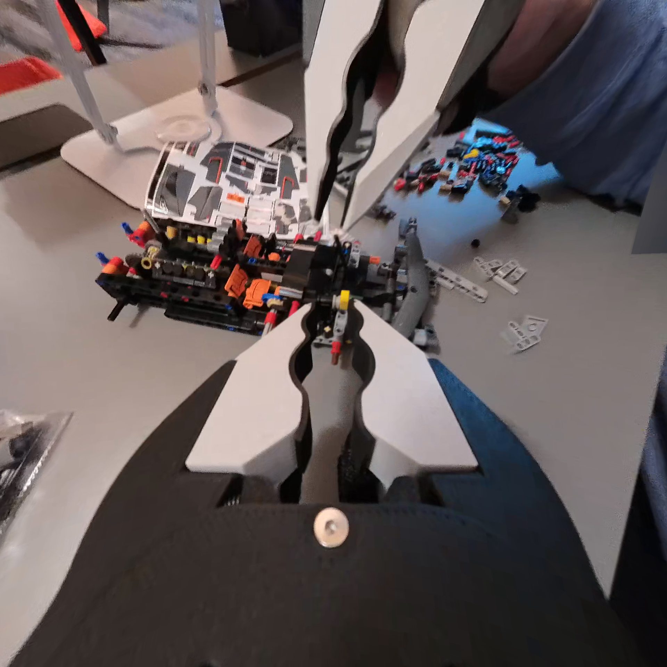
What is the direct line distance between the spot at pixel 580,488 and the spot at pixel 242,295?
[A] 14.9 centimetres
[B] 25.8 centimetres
B
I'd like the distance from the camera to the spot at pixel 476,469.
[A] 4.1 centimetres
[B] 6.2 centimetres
B
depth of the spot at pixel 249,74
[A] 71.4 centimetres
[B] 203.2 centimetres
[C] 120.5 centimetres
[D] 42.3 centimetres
D
